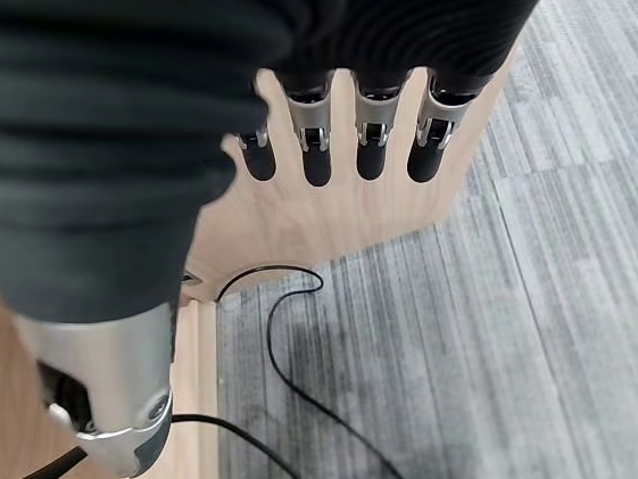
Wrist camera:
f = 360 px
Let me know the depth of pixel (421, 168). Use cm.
18.2 centimeters.
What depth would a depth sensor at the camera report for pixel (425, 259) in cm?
About 64.0 centimeters from the camera.
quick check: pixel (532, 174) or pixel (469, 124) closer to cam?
It's pixel (469, 124).
